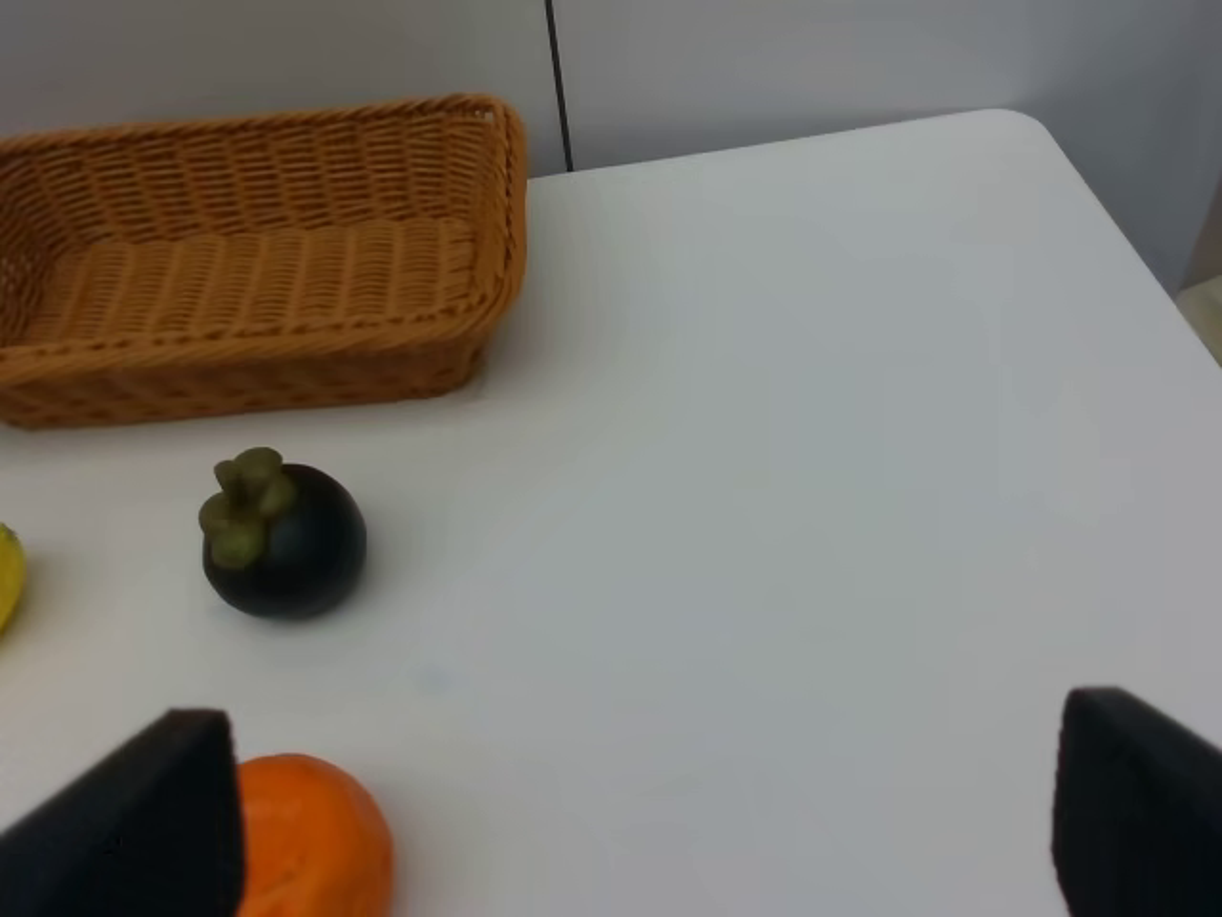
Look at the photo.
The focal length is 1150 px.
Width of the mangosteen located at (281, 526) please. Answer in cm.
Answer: 6.6
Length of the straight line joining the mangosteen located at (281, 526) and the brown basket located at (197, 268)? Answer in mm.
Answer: 264
